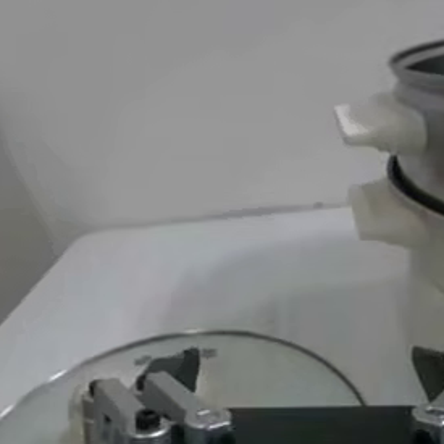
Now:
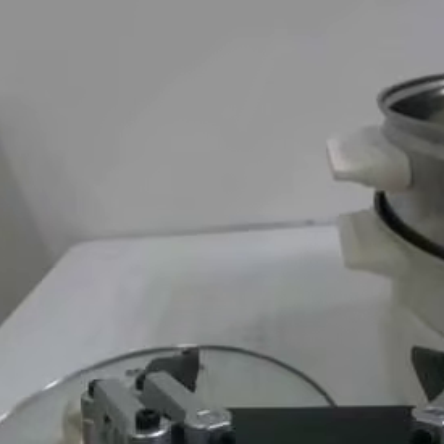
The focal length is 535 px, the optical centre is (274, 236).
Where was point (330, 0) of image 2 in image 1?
out of view
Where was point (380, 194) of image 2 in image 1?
[393, 162]
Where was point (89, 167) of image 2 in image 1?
[92, 156]
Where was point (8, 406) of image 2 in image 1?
[15, 397]
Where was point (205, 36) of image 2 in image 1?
[205, 15]
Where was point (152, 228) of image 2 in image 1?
[159, 216]
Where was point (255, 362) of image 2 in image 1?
[268, 345]
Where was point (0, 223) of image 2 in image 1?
[5, 217]
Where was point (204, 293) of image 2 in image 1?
[213, 278]
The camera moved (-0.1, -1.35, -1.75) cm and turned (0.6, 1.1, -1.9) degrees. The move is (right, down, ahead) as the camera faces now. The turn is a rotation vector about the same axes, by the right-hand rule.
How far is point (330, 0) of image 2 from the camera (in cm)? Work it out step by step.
Same point in image 1: out of view, so can't triangulate
Depth ≈ 62.3 cm
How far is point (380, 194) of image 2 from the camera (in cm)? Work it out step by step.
Same point in image 1: (393, 162)
Lens distortion: small
Without the rotation = (393, 162) rotated by (-0.6, -1.1, 1.9) degrees = (384, 172)
Shift in y = 172 − 194 = -22 px
Pixels from centre = 172 − 236 = -64 px
Depth = (focal length × move down − pixels from centre × move ahead) / shift = (535 × (-1.35) − (-64) × (-1.75)) / (-22) = (-722.25 − 112) / (-22) = -834.25 / (-22) = 37.9 cm
